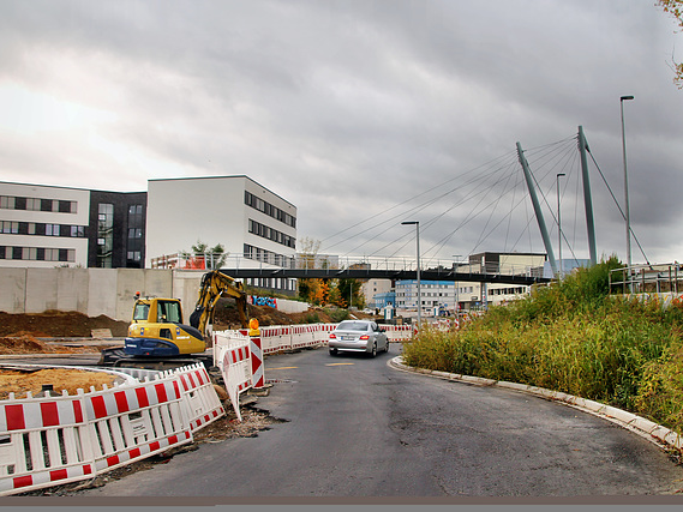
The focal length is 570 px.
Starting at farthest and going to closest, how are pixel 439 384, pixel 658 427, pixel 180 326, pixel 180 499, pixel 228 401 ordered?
pixel 180 326 → pixel 439 384 → pixel 228 401 → pixel 658 427 → pixel 180 499

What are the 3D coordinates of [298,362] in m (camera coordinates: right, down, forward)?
(-1.67, 4.14, 22.00)

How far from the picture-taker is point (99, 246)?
7273cm

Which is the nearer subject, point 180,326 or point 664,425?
point 664,425

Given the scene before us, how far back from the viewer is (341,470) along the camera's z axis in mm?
6280

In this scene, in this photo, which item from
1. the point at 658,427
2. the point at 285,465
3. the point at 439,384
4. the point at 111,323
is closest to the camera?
the point at 285,465

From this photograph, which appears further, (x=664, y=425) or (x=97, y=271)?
(x=97, y=271)

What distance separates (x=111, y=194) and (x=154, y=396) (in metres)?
71.9

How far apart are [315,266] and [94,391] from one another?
151ft

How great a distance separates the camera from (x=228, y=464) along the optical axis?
670 cm

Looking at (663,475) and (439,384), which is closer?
(663,475)

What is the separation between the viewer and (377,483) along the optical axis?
577cm

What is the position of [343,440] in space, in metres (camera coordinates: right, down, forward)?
(0.04, 2.58, 7.90)

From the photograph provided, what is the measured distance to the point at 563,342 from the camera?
40.4 ft

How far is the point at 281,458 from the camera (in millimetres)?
6907

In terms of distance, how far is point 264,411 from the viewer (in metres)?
10.5

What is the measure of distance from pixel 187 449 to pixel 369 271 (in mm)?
45109

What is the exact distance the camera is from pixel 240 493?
553cm

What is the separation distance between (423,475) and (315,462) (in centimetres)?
133

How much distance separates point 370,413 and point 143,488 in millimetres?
5089

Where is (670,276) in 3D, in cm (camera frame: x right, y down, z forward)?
(1164, 72, 1970)

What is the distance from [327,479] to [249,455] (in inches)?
63.0

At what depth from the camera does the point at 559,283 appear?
19.4m
